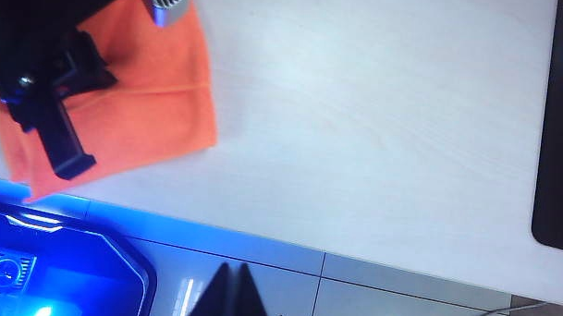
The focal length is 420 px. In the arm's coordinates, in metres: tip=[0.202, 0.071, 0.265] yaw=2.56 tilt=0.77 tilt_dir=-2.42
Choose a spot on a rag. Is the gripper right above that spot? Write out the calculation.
Rag: at (156, 106)
Spot straight below the gripper: (186, 207)
Error right in the image ≈ -0.028 m
Error up in the image ≈ 0.076 m
Image right, in the arm's axes = (cos(yaw), sin(yaw)) = (cos(2.56), sin(2.56)) = (-0.836, 0.549)
Image up, in the arm's axes = (-sin(yaw), cos(yaw)) = (-0.549, -0.836)
Move = error right × image right + error up × image up = -0.028 × (-0.836, 0.549) + 0.076 × (-0.549, -0.836) = (-0.018, -0.079) m
Goal = tip + move = (0.202, 0.071) + (-0.018, -0.079) = (0.184, -0.008) m
Distance to move = √((-0.018)² + (-0.079)²) = 0.081 m
Lined up (within 0.02 m)? 0.081 ≥ 0.02, so no
